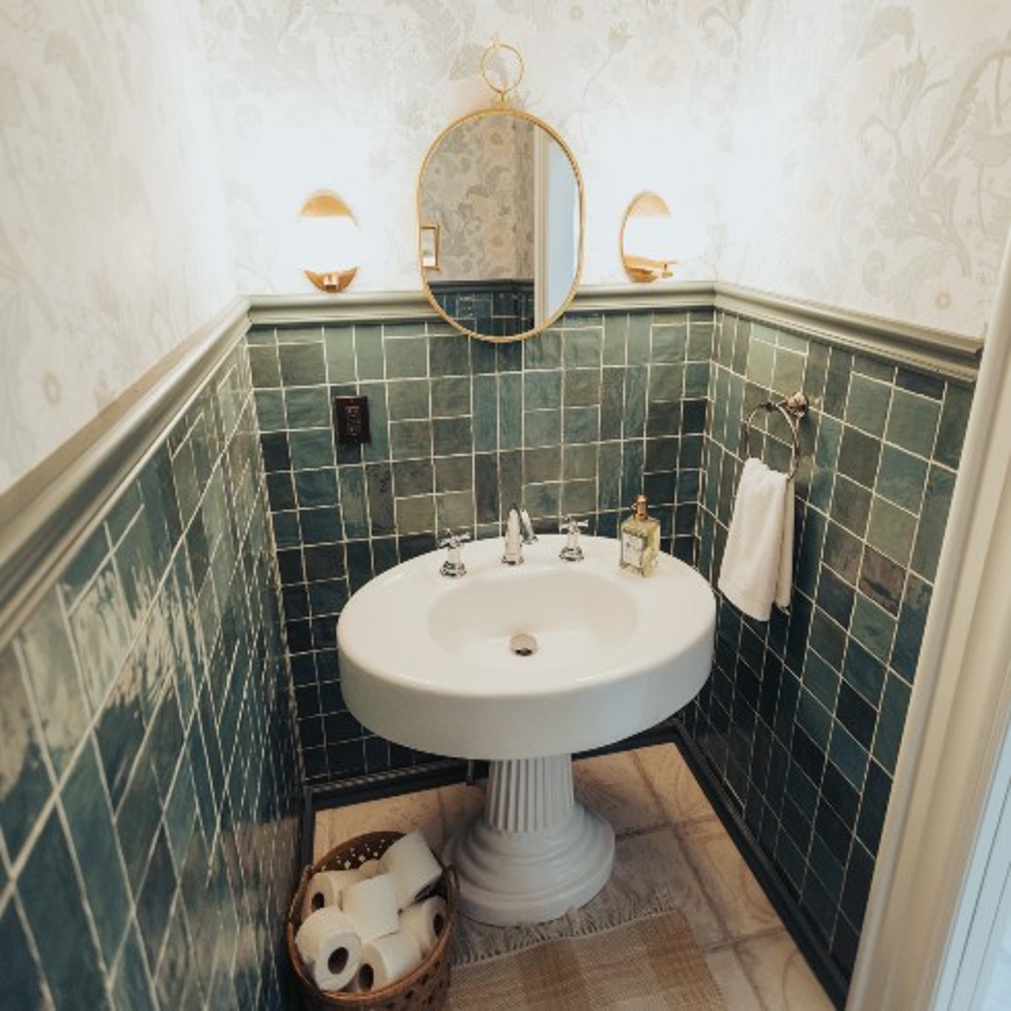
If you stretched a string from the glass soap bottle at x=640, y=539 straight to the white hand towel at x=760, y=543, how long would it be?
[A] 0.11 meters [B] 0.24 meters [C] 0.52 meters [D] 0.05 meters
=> B
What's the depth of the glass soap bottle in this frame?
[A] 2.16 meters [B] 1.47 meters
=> A
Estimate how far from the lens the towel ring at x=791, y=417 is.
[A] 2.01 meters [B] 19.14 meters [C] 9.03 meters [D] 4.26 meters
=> A
